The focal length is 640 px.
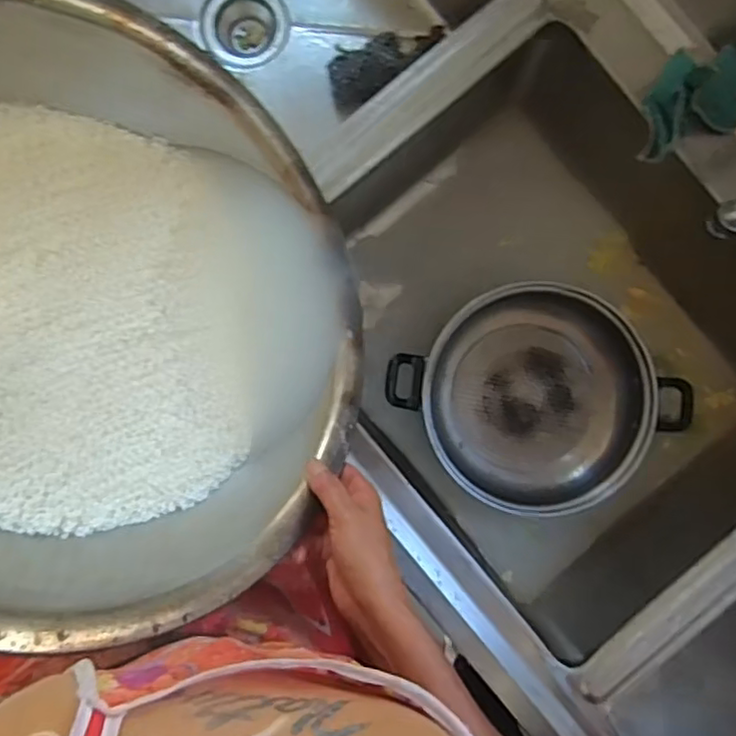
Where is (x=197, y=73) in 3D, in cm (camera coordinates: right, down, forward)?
(-12.9, -22.2, 48.8)

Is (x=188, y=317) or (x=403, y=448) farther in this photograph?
(x=403, y=448)

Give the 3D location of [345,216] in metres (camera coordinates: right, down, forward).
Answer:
(-0.027, -0.179, 0.766)

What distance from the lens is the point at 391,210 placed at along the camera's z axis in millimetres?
795

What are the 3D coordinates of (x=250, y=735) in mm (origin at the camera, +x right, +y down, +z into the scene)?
(-48, 152, 263)

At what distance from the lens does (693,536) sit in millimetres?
644

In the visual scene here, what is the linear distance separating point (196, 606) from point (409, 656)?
0.143 metres

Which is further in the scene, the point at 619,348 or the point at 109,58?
the point at 619,348

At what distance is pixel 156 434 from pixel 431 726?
31.0 centimetres

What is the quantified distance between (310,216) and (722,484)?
0.510m

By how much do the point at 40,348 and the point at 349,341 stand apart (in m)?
0.236

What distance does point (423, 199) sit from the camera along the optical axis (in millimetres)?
798

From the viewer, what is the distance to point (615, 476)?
28.60 inches

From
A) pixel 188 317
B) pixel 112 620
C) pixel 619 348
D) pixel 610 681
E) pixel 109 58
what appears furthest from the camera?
pixel 619 348

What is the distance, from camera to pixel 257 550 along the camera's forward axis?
0.436 metres

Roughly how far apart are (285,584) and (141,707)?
0.332 meters

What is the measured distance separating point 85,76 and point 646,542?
27.04 inches

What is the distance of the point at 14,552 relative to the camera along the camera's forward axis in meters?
0.445

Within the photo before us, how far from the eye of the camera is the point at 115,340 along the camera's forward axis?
0.501m

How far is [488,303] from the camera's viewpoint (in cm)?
74.2

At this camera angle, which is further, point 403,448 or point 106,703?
point 403,448

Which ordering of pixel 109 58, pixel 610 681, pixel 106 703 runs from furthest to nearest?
pixel 610 681 > pixel 109 58 > pixel 106 703

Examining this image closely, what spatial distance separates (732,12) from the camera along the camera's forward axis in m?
0.579
